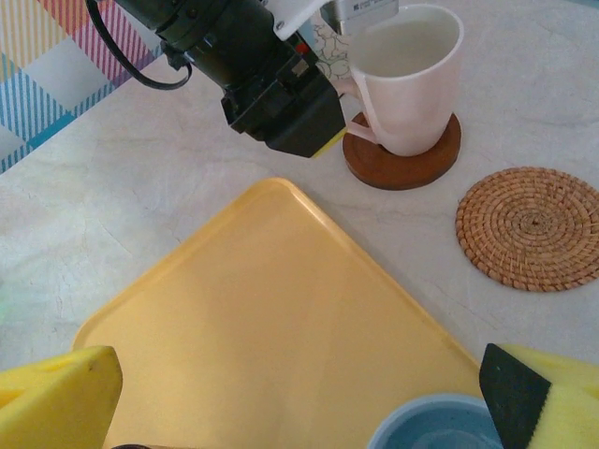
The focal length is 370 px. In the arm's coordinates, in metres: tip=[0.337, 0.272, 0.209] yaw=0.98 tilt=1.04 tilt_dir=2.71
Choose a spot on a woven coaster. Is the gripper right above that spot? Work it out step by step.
Woven coaster: at (529, 228)
Going straight down, the gripper lands at: (374, 419)
Error right in the image ≈ 0.131 m
Error up in the image ≈ 0.125 m
Image right, in the arm's axes = (cos(yaw), sin(yaw)) = (cos(0.98), sin(0.98)) = (0.557, 0.830)
Image up, in the arm's axes = (-sin(yaw), cos(yaw)) = (-0.830, 0.557)
Move = error right * image right + error up * image up = 0.131 * (0.557, 0.830) + 0.125 * (-0.830, 0.557) = (-0.031, 0.178) m
Target = tip + move = (0.337, 0.272) + (-0.031, 0.178) = (0.306, 0.450) m
Distance to move = sqrt((-0.031)^2 + 0.178^2) = 0.181 m
Lined up (within 0.02 m)? 0.181 >= 0.02, so no
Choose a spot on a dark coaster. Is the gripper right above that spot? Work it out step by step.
Dark coaster: at (403, 167)
Going straight down, the gripper lands at: (374, 419)
Error right in the image ≈ 0.050 m
Error up in the image ≈ 0.201 m
Image right, in the arm's axes = (cos(yaw), sin(yaw)) = (cos(0.98), sin(0.98)) = (0.557, 0.830)
Image up, in the arm's axes = (-sin(yaw), cos(yaw)) = (-0.830, 0.557)
Move = error right * image right + error up * image up = 0.050 * (0.557, 0.830) + 0.201 * (-0.830, 0.557) = (-0.139, 0.153) m
Target = tip + move = (0.337, 0.272) + (-0.139, 0.153) = (0.198, 0.425) m
Distance to move = sqrt((-0.139)^2 + 0.153^2) = 0.207 m
Lined up (within 0.02 m)? 0.207 >= 0.02, so no
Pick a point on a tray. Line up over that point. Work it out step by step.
Tray: at (262, 309)
Going straight down, the gripper lands at: (374, 419)
Error right in the image ≈ -0.086 m
Error up in the image ≈ 0.087 m
Image right, in the arm's axes = (cos(yaw), sin(yaw)) = (cos(0.98), sin(0.98)) = (0.557, 0.830)
Image up, in the arm's axes = (-sin(yaw), cos(yaw)) = (-0.830, 0.557)
Move = error right * image right + error up * image up = -0.086 * (0.557, 0.830) + 0.087 * (-0.830, 0.557) = (-0.120, -0.023) m
Target = tip + move = (0.337, 0.272) + (-0.120, -0.023) = (0.217, 0.249) m
Distance to move = sqrt((-0.120)^2 + (-0.023)^2) = 0.122 m
Already lined up (within 0.02 m)? 0.122 >= 0.02, so no
